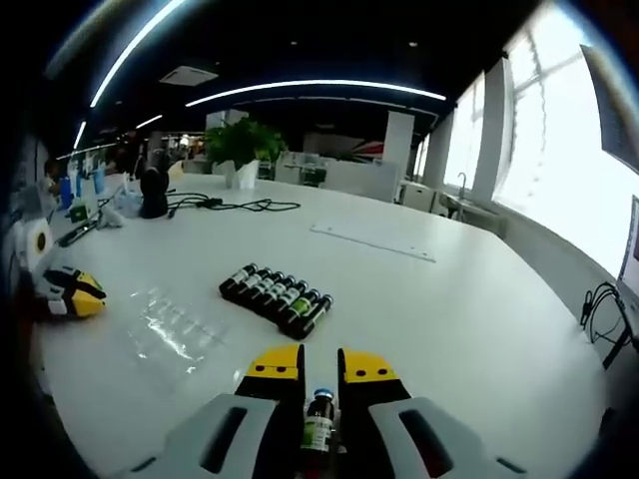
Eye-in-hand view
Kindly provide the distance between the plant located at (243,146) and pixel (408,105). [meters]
5.3

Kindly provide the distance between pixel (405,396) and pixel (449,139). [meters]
5.1

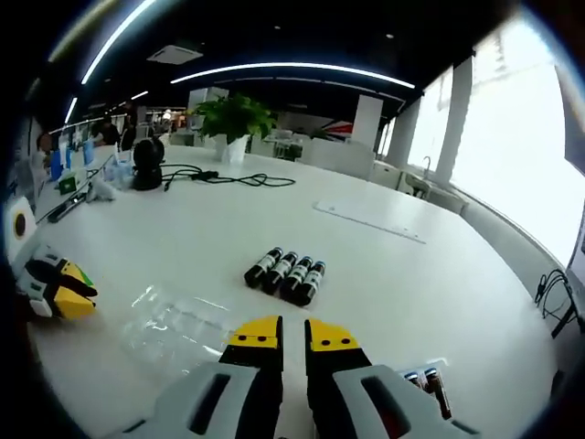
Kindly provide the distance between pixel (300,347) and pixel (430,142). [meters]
3.9

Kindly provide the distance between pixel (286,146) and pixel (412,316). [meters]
4.4

